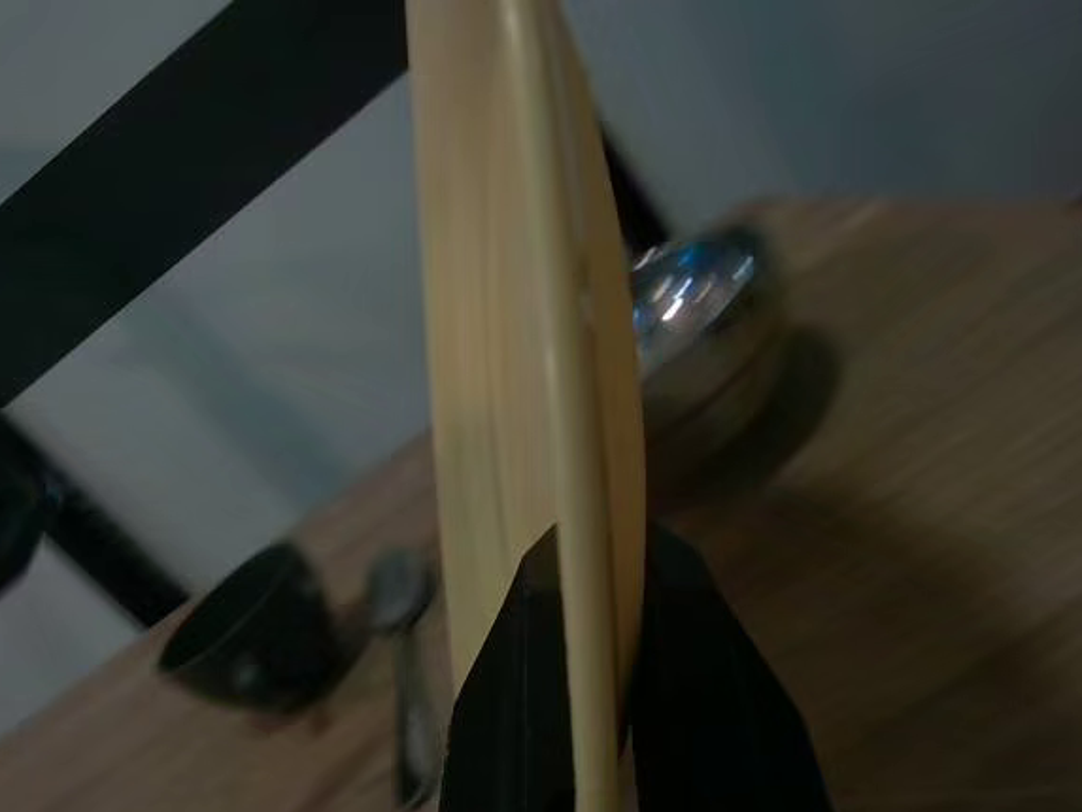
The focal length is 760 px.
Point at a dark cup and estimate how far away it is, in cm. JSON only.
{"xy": [257, 646], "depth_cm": 36.7}
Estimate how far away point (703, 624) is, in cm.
7.6
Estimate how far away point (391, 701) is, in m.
0.34
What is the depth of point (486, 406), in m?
0.20
